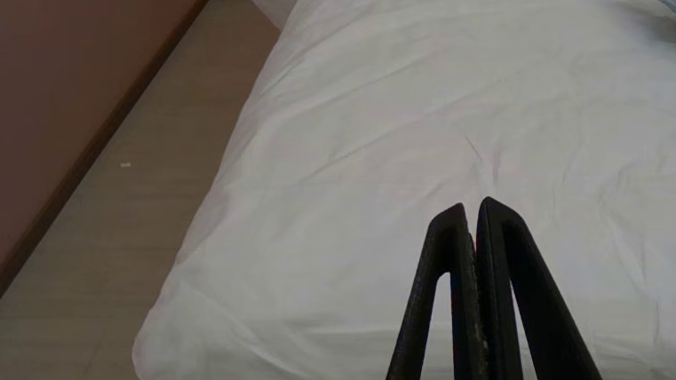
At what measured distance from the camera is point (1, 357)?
1.203 metres

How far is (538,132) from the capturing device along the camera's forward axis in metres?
0.581

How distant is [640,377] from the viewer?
40.4 centimetres

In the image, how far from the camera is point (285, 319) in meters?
0.450

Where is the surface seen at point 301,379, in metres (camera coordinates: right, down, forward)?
(-0.028, 0.152, 0.458)

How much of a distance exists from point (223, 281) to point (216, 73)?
167.7 centimetres

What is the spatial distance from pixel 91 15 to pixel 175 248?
820mm

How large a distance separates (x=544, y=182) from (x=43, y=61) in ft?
4.690

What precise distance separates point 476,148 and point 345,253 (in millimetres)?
183

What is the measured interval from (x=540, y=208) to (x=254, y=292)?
25.4 cm

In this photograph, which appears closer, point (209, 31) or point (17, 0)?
point (17, 0)

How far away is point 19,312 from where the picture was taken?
1.286 m

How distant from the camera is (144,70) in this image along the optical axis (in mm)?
2071

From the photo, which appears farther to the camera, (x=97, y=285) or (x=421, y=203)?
(x=97, y=285)

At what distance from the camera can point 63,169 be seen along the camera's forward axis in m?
1.616

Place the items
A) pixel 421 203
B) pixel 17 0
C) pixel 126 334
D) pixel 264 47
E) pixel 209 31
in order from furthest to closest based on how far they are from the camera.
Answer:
pixel 209 31
pixel 264 47
pixel 17 0
pixel 126 334
pixel 421 203

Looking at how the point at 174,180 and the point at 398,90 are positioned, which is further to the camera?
the point at 174,180

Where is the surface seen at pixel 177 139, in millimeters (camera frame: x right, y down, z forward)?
(-450, -139, 1749)

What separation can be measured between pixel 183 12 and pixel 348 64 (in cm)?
186.2

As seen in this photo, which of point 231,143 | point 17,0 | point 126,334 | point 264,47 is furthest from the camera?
point 264,47

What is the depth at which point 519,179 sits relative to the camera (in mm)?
523

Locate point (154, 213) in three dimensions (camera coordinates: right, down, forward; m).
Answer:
(-0.443, 0.062, 1.490)

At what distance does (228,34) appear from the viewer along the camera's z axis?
229.8 cm
